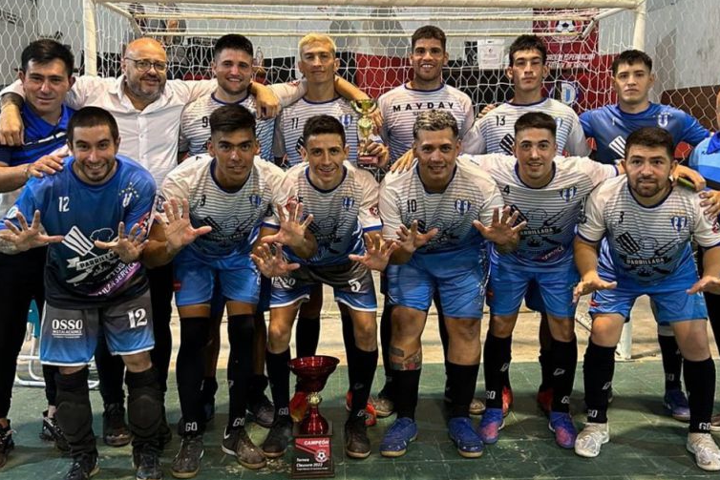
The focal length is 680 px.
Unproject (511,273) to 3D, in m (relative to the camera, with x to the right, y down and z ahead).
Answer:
(0.70, 0.15, 3.12)

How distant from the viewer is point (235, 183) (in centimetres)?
279

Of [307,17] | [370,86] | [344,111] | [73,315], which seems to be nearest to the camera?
[73,315]

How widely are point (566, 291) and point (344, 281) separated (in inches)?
40.0

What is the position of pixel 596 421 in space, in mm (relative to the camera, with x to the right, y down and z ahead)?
(1047, 803, 3007)

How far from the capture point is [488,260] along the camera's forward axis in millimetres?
3156

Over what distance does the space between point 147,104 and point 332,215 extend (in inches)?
39.2

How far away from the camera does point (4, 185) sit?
2620 mm

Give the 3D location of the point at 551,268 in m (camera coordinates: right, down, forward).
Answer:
(0.87, 0.13, 3.09)

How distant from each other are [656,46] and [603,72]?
8.60 ft

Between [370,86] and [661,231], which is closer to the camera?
[661,231]

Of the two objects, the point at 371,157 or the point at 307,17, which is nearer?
the point at 371,157

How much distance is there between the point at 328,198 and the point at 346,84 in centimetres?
75

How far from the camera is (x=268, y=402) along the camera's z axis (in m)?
3.41

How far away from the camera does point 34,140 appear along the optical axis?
9.20ft

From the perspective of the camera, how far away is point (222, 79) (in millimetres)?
3125

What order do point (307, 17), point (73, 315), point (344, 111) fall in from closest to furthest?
point (73, 315), point (344, 111), point (307, 17)

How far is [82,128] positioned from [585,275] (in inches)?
79.8

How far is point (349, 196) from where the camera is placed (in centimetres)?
290

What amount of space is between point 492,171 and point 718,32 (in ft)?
20.0

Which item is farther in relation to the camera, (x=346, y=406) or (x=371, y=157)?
(x=346, y=406)

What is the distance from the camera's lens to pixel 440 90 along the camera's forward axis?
3.39 m

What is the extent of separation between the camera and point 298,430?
114 inches
